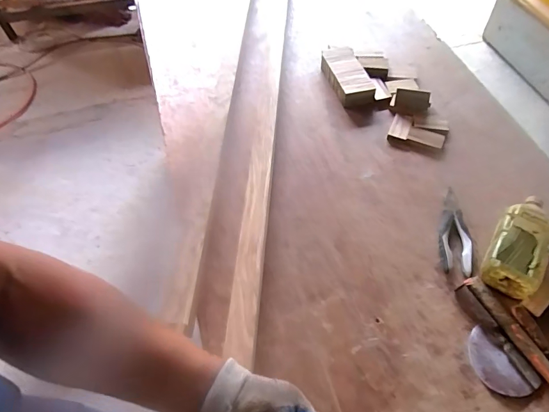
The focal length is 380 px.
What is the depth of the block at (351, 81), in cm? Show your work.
Edges: (329, 48), (364, 105)
Actual span ≈ 17.3 cm
Apparent span = √((364 - 329)² + (105 - 48)²) = 67 px
Depth = focal length · actual span / apparent span = 380 · 17.3 / 67 = 98.1 cm
